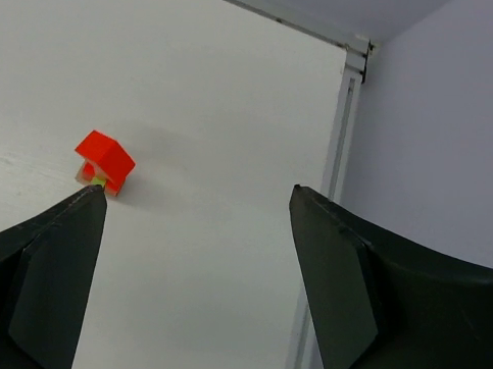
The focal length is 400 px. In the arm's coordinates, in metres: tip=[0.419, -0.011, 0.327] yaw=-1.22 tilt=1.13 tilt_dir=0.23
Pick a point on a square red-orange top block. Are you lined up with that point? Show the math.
Square red-orange top block: pixel (98, 149)
Where the gripper would land if it went straight down: (131, 229)
Offset right in the image ≈ -0.039 m
Offset up in the image ≈ 0.059 m
Image right, in the arm's axes = (cos(yaw), sin(yaw)) = (cos(-1.22), sin(-1.22)) = (0.344, -0.939)
Image up, in the arm's axes = (-sin(yaw), cos(yaw)) = (0.939, 0.344)
Move = offset right · image right + offset up · image up = -0.039 · (0.344, -0.939) + 0.059 · (0.939, 0.344) = (0.042, 0.057) m
Target = tip + move = (0.419, -0.011) + (0.042, 0.057) = (0.461, 0.046) m
Distance to move = √(0.042² + 0.057²) = 0.071 m
Lined up (within 0.02 m)? 0.071 ≥ 0.02, so no
